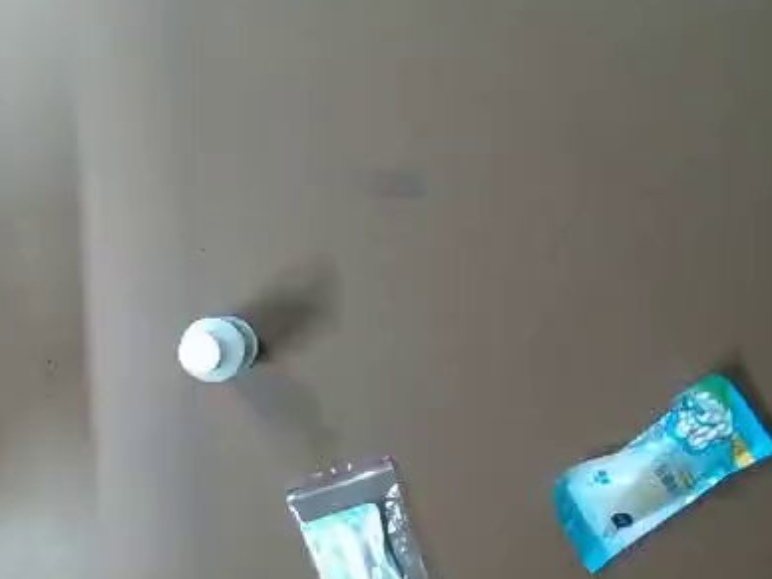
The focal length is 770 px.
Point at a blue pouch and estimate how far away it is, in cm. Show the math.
Location: (663, 468)
Edges: (565, 531), (754, 406)
Size in pixels = sqrt((754 - 565)^2 + (531 - 406)^2) = 227 px
True size ≈ 17.4 cm
Depth = focal length * true size / size in pixels = 770 * 17.4 / 227 = 59.0 cm
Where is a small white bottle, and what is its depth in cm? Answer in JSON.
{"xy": [215, 349], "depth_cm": 52.3}
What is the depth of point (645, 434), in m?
0.600
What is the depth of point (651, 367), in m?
0.598
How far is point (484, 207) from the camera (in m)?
0.591
